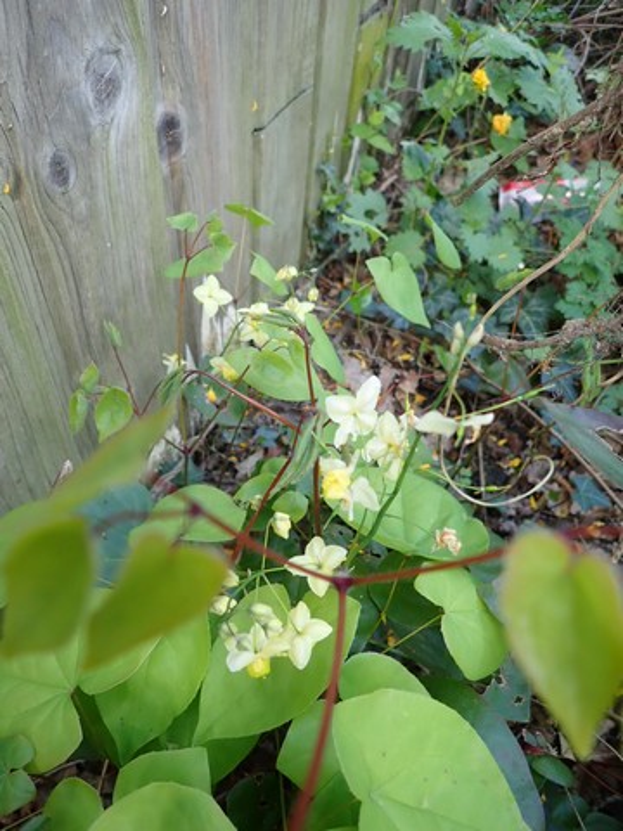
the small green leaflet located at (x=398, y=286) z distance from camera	55.1 cm
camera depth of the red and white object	93.4 cm
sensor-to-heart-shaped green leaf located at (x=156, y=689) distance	46.8 cm
